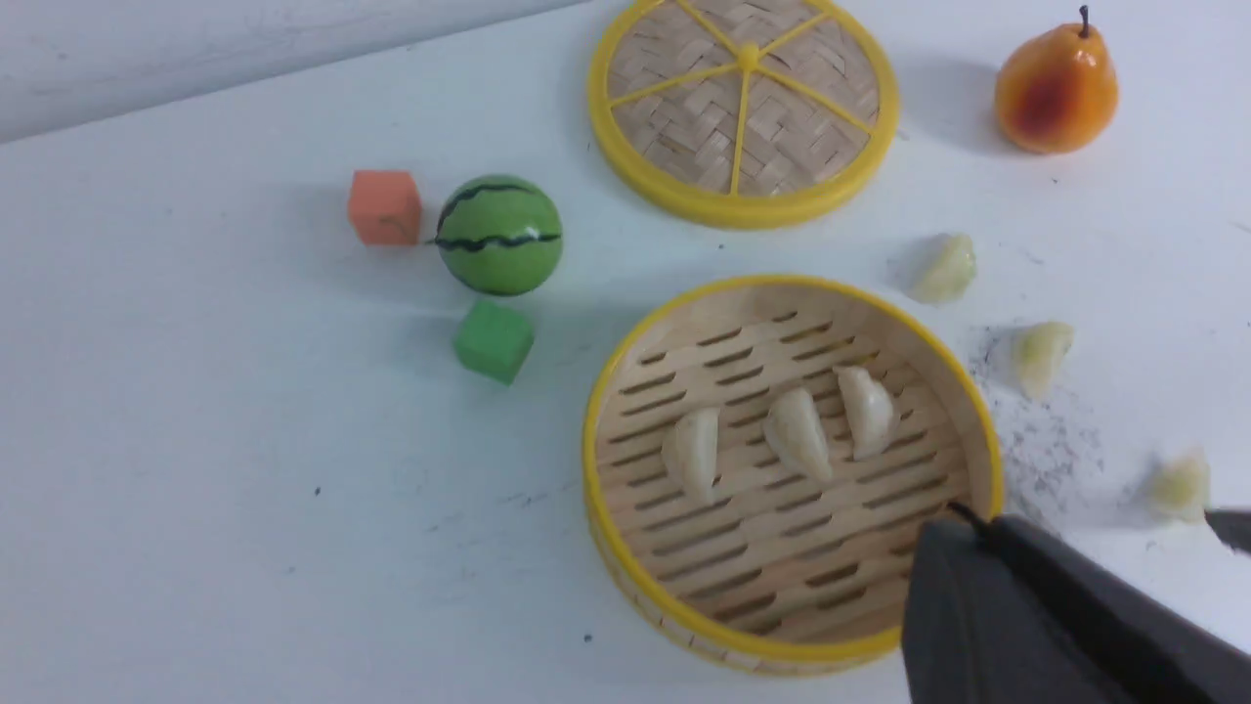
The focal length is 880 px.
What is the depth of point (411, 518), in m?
0.516
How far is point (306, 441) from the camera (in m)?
0.537
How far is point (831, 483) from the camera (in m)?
0.499
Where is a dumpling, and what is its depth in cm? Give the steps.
Position in the image: (688, 446)
Edge pixels: (687, 496), (691, 412)
Size in the image = sqrt((691 - 687)^2 + (496 - 412)^2) = 84 px
True size: about 4.7 cm
Depth = focal length * true size / size in the image = 880 * 4.7 / 84 = 49.2 cm
